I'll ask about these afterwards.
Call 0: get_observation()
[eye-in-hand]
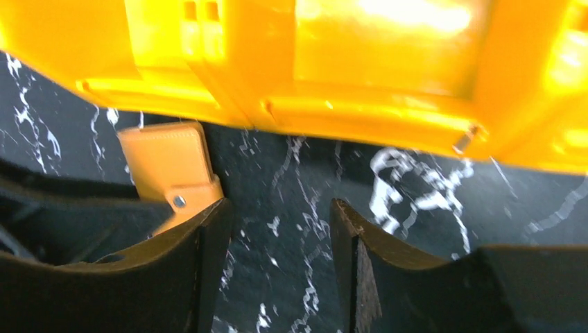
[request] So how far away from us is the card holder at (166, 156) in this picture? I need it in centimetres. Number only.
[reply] 21.3
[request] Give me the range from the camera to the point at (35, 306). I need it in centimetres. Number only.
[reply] 3.8
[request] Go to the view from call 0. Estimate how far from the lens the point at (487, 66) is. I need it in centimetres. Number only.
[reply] 14.0
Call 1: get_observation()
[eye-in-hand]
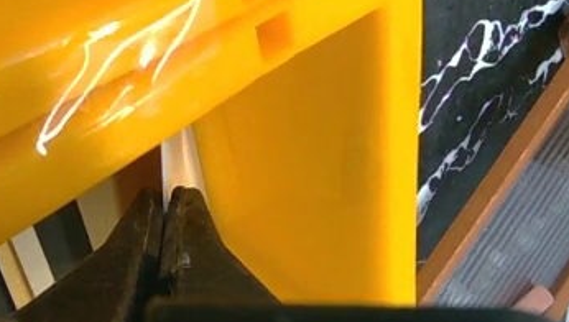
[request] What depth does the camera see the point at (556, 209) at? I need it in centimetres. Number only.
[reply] 40.3
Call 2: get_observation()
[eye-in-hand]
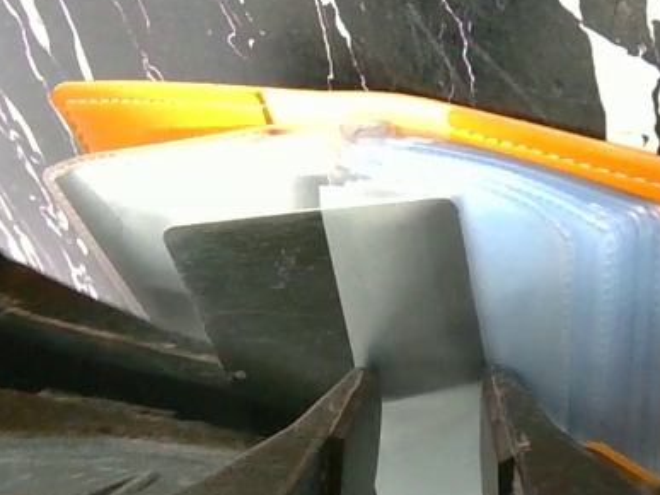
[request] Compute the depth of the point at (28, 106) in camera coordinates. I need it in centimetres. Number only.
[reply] 32.0
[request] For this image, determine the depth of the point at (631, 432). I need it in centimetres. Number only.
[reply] 11.8
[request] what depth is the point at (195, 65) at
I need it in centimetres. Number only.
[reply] 19.3
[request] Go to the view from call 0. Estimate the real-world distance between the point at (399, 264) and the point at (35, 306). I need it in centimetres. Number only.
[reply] 6.2
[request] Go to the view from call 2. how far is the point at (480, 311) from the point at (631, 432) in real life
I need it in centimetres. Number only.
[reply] 3.6
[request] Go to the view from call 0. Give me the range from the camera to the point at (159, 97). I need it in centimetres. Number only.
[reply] 17.2
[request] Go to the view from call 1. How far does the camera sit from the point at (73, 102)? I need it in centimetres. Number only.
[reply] 8.4
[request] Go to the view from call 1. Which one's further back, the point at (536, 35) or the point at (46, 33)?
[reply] point at (536, 35)
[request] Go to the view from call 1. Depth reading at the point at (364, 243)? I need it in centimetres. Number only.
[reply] 15.8
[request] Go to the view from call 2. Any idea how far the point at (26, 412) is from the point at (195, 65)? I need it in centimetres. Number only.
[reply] 9.2
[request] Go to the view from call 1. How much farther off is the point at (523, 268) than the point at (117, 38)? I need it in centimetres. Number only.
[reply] 32.2
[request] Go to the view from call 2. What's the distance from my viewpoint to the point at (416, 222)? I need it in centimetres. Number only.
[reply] 13.5
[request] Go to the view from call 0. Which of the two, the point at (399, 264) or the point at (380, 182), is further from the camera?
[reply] point at (380, 182)
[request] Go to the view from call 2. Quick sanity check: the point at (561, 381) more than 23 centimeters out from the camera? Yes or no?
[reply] No
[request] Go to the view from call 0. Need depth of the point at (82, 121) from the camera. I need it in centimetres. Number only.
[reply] 25.7
